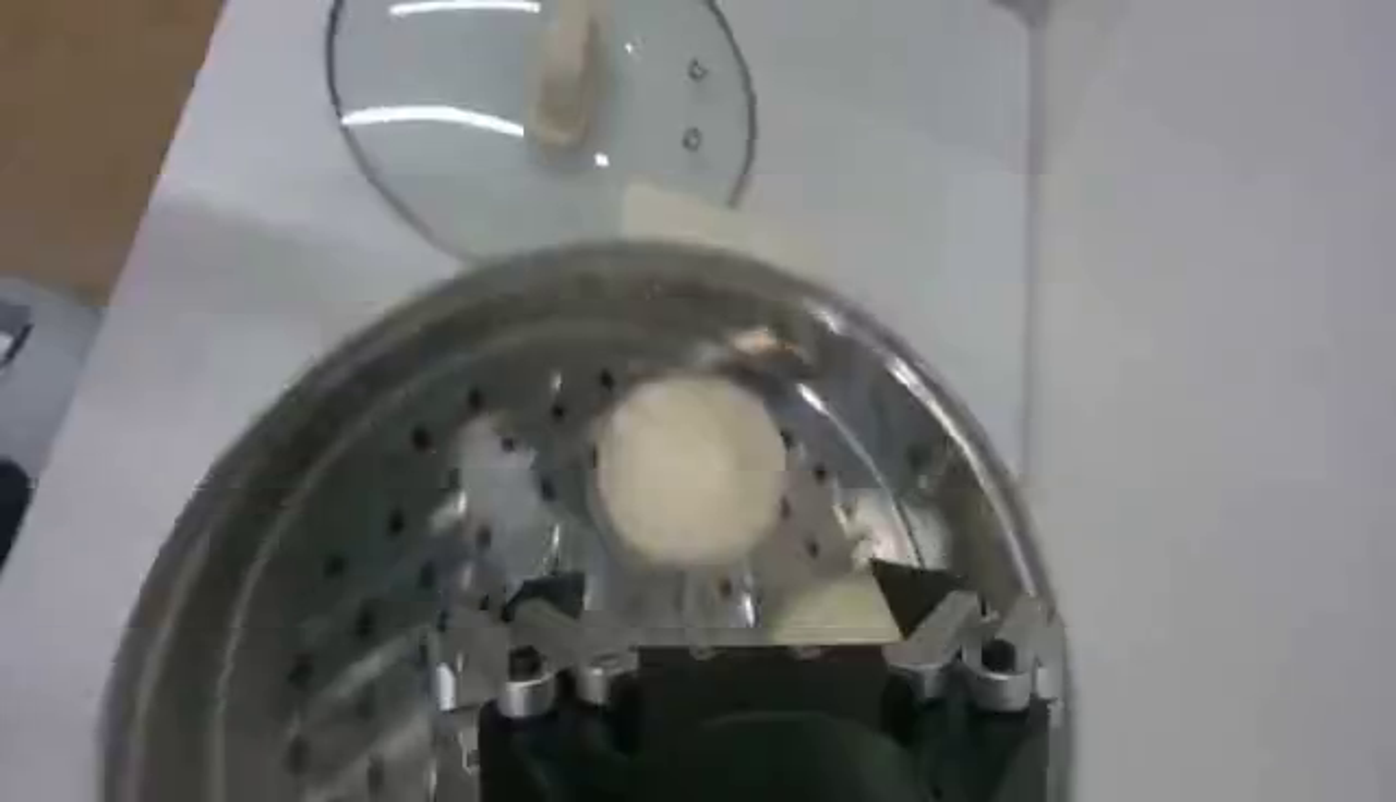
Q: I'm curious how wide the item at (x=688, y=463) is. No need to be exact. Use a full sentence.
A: From the image, the width of the item at (x=688, y=463) is estimated at 7 cm.
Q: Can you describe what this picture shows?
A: A robot gripper is over a shiny metal steamer with holes in its base and a round, pale item inside, while a glass lid lies nearby on a white surface.
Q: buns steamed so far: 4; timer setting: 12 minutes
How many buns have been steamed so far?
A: 4 buns
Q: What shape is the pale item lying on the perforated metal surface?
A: It is round.
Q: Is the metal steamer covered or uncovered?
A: Uncovered
